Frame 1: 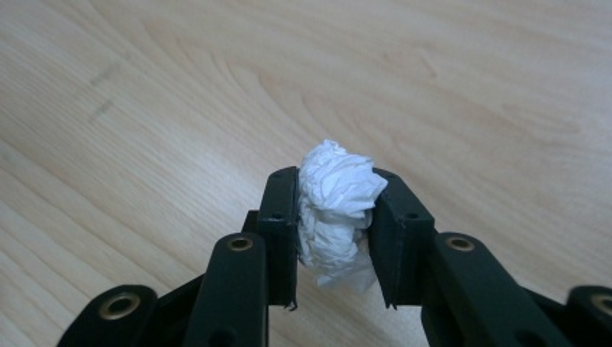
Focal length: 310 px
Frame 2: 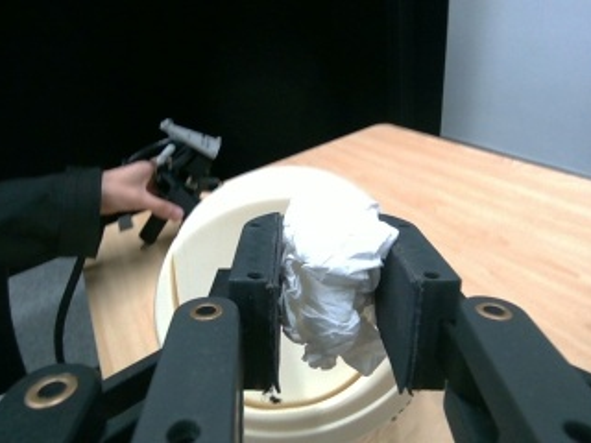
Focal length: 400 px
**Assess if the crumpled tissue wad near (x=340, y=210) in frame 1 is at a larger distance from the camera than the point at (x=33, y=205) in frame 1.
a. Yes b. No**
b.

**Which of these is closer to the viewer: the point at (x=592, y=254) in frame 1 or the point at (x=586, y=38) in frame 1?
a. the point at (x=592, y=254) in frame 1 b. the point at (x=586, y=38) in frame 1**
a.

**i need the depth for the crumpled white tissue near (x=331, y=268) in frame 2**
3 inches

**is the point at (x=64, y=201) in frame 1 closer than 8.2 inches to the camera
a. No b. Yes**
b.

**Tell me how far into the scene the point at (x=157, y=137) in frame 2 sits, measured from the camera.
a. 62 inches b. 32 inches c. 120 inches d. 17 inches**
a.

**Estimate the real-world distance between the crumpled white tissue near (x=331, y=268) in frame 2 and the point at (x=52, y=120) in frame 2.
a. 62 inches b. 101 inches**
a.

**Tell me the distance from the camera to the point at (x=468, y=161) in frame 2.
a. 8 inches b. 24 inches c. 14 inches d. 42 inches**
b.

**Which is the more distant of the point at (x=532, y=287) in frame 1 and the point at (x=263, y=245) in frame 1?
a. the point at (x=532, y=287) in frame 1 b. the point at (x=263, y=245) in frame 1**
a.

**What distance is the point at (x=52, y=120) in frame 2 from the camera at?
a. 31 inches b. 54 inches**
b.

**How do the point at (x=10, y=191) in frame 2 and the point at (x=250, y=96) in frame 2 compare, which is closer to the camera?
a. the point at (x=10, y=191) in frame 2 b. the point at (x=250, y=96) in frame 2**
a.

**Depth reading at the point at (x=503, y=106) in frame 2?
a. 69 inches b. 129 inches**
a.

